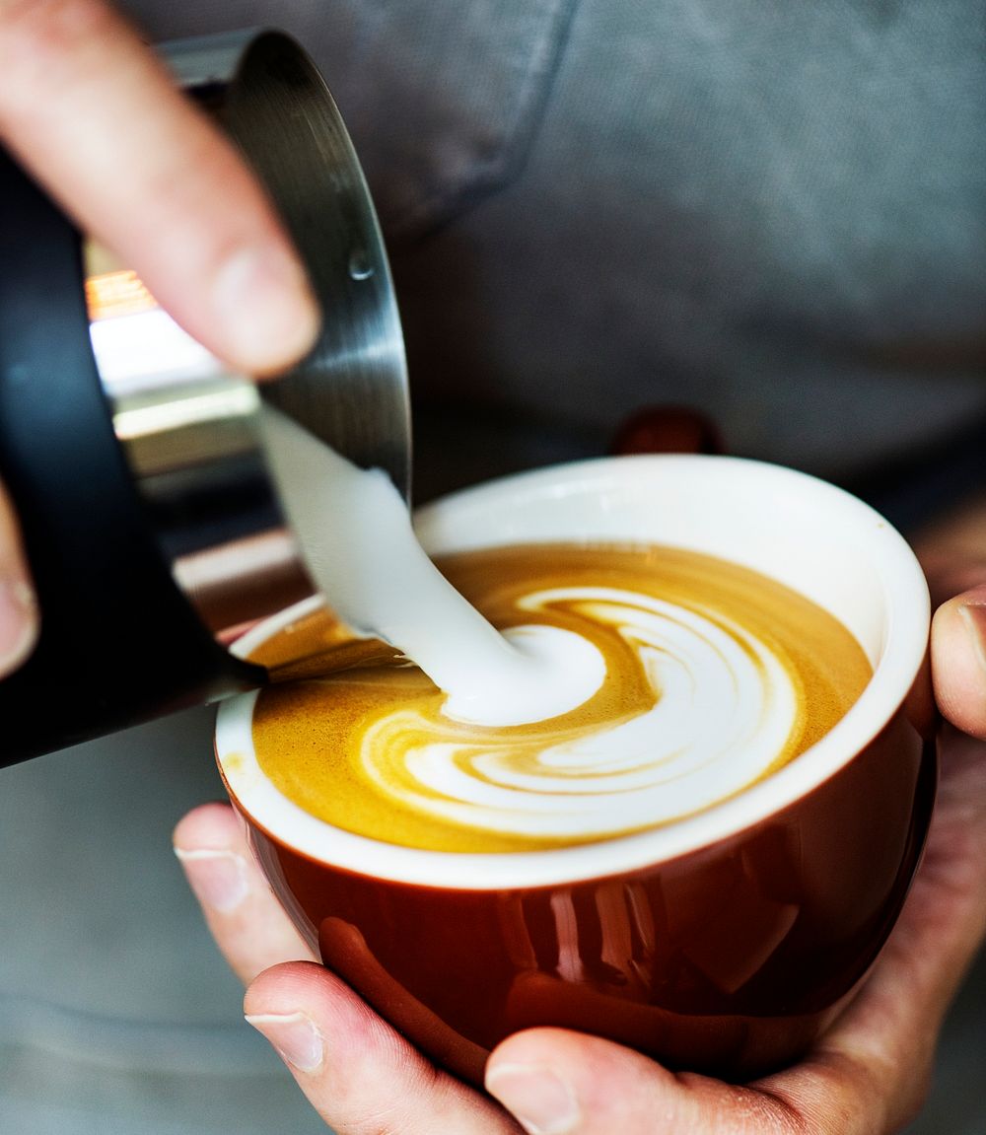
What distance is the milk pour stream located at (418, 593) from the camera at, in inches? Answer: 10.1 inches
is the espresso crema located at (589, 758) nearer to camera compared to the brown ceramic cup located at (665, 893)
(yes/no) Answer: no
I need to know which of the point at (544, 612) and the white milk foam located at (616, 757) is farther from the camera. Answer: the point at (544, 612)
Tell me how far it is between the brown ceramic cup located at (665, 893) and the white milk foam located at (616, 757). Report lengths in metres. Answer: 0.040 metres
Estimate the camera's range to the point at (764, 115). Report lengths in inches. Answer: 12.6 inches
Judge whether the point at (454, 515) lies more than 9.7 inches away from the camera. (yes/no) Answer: yes
